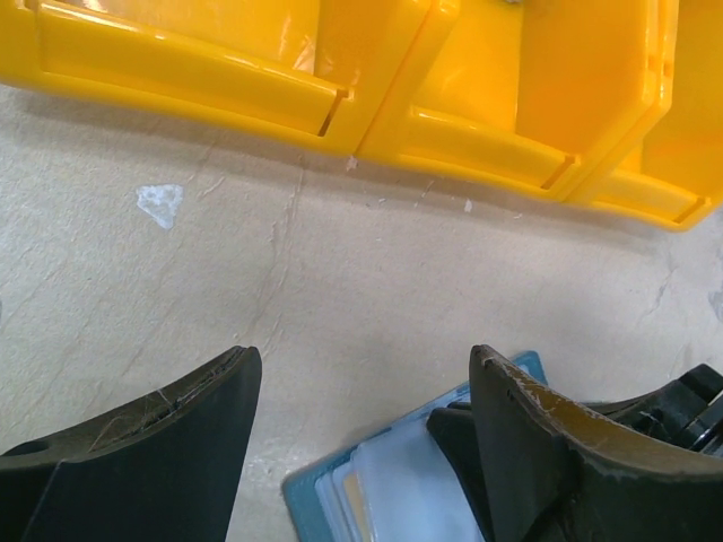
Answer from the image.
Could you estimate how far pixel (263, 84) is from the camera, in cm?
17 cm
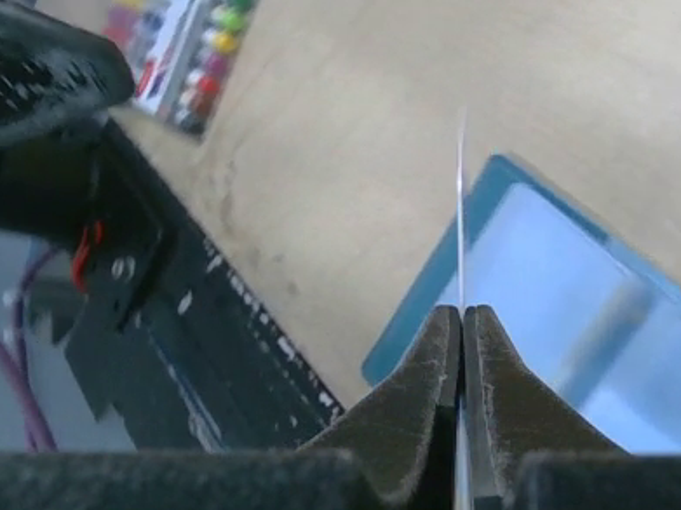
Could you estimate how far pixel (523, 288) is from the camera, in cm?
25 cm
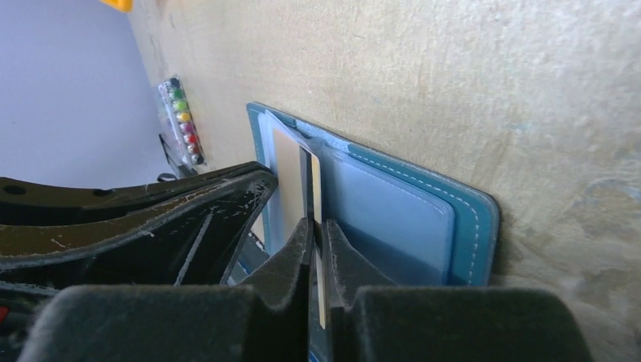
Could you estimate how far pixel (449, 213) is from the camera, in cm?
9 cm
